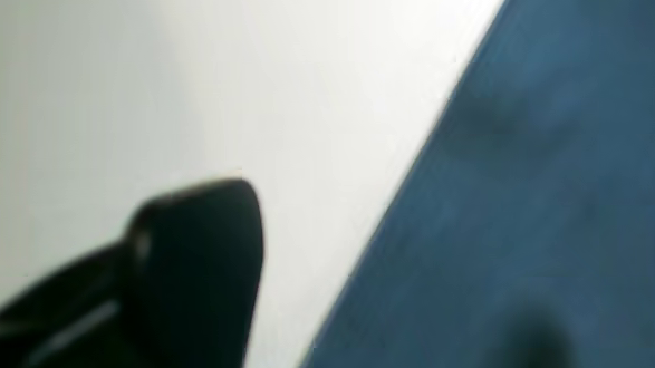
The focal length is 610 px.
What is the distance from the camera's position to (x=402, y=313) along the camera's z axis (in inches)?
6.41

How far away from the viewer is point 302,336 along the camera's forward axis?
0.17m

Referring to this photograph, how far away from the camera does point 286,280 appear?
17.1 centimetres

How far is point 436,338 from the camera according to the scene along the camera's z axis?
159 millimetres

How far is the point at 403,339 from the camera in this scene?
6.35 inches

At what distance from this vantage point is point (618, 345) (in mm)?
148

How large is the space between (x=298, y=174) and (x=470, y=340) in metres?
0.07

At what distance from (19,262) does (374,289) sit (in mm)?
98

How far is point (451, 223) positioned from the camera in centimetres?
16.5

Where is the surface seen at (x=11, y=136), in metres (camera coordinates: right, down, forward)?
(-0.086, -0.012, 0.196)

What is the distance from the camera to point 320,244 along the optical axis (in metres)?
0.17

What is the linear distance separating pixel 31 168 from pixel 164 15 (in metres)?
0.06

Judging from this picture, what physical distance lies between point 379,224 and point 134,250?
99 mm

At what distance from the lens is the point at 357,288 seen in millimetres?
167

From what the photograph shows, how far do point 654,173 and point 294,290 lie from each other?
0.346ft

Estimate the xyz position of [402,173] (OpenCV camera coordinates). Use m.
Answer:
(0.021, -0.003, 0.171)

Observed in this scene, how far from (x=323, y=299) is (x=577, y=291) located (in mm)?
70

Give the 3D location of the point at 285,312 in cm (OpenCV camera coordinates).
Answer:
(-1.1, 3.5, 17.0)
